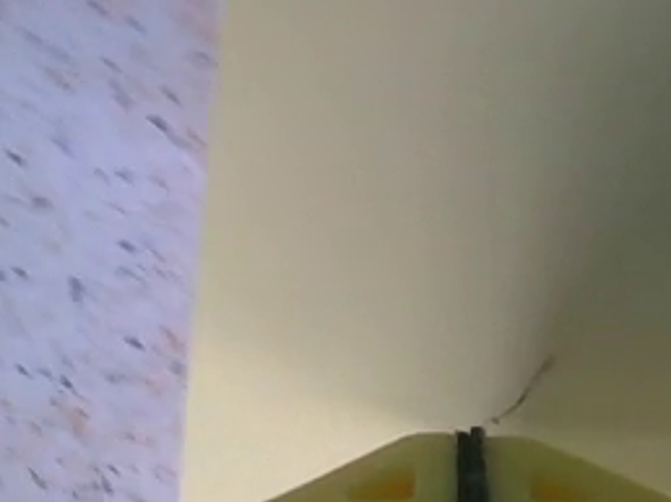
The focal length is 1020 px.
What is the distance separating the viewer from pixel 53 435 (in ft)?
0.592

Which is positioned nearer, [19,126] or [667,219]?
[667,219]

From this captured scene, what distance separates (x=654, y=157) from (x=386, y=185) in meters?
0.033

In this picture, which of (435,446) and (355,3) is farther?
(355,3)

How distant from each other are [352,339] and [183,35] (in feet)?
0.147

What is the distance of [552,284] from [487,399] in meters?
0.017

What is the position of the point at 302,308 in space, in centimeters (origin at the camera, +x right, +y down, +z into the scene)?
(-0.4, 0.7, 13.5)

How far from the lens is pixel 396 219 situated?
0.396 ft

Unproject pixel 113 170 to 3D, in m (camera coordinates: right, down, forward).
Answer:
(-0.031, -0.012, 0.149)

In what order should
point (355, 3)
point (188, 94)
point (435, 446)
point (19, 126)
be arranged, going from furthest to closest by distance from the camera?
point (19, 126)
point (188, 94)
point (355, 3)
point (435, 446)

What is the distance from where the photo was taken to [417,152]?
11.6cm

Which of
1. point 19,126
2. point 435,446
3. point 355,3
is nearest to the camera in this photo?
point 435,446

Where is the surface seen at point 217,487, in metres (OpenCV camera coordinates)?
(-0.017, 0.034, 0.159)

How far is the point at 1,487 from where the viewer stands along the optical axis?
0.194 m

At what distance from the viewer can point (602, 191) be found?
10.4 centimetres

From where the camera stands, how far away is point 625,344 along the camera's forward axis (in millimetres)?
109

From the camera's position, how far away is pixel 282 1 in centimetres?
12.2

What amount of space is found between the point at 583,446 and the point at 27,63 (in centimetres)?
9.5

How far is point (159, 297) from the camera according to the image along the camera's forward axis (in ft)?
0.504

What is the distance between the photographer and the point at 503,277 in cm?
11.5

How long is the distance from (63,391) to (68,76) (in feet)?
0.178

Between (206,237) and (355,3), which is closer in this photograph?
(355,3)
